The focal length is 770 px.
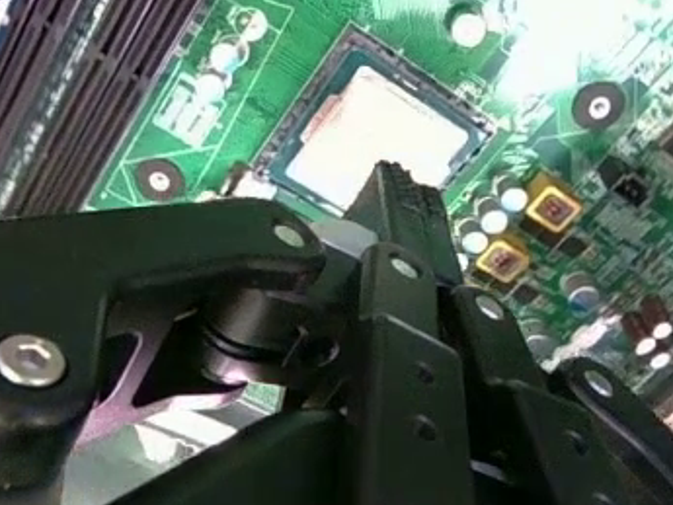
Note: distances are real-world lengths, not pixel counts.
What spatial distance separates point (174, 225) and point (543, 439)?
0.177 feet

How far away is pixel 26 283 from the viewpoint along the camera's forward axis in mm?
80

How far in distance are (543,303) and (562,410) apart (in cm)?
11.6

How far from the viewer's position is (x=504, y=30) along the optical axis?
0.171 metres

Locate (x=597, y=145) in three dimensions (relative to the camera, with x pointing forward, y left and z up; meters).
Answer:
(0.186, -0.063, 0.026)

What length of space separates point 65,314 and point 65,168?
0.373 ft

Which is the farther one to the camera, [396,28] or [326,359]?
[396,28]

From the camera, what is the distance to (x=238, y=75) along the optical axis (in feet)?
0.580

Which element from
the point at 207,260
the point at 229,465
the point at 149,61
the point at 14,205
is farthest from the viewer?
the point at 14,205

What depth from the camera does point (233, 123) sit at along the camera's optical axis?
18.3cm

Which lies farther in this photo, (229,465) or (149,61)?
(149,61)

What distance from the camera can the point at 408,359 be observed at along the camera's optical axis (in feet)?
0.304

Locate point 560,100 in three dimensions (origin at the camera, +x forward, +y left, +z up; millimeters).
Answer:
(180, -52, 35)

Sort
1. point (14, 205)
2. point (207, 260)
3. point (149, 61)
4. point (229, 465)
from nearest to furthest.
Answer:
point (229, 465), point (207, 260), point (149, 61), point (14, 205)

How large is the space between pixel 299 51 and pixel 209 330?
0.085m

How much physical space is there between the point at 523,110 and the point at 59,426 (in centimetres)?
14.0

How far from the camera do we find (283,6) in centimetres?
16.8

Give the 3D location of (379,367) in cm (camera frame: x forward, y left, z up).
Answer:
(8.8, -0.5, -1.3)

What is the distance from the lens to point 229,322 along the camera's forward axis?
0.360ft

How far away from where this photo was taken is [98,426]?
0.097 metres

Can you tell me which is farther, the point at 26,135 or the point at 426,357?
the point at 26,135

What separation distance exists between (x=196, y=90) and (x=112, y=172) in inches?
1.24

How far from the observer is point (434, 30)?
6.72 inches
